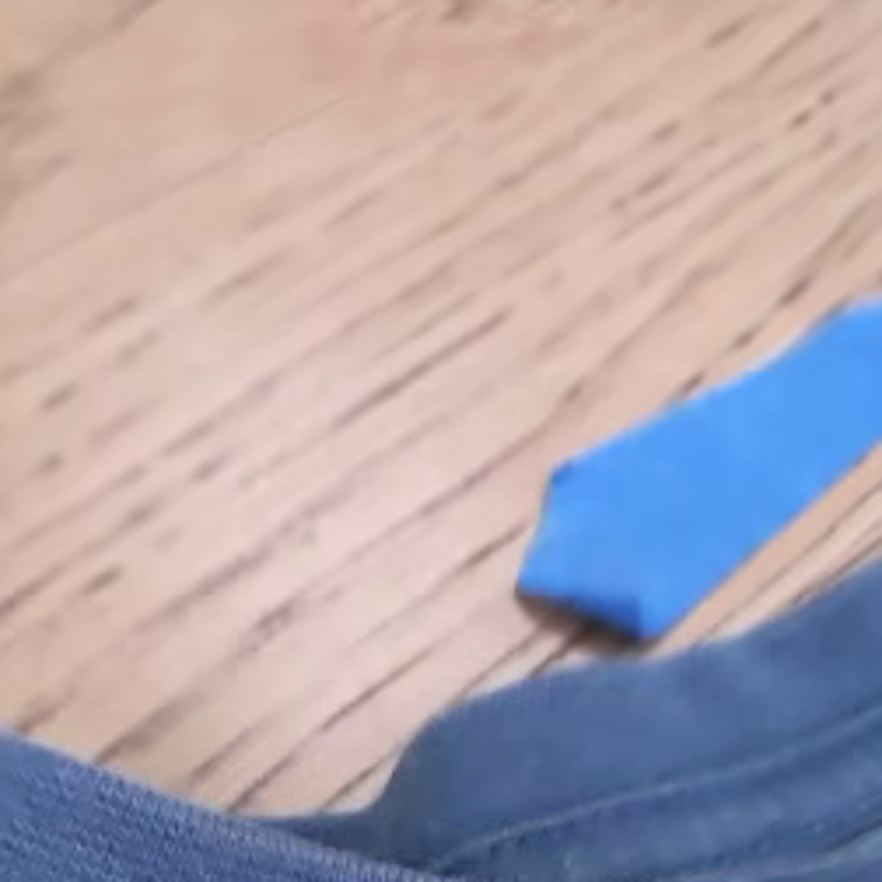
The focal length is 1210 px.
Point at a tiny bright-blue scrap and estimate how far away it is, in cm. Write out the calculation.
Location: (761, 453)
Edge pixels: (709, 389), (811, 504)
Size in the image = sqrt((811 - 709)^2 + (504 - 389)^2) = 154 px
Physical size ≈ 1.7 cm
Depth = focal length * physical size / size in the image = 1210 * 1.7 / 154 = 13.4 cm
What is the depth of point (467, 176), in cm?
14.6
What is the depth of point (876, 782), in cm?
10.5
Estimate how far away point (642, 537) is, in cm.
12.6
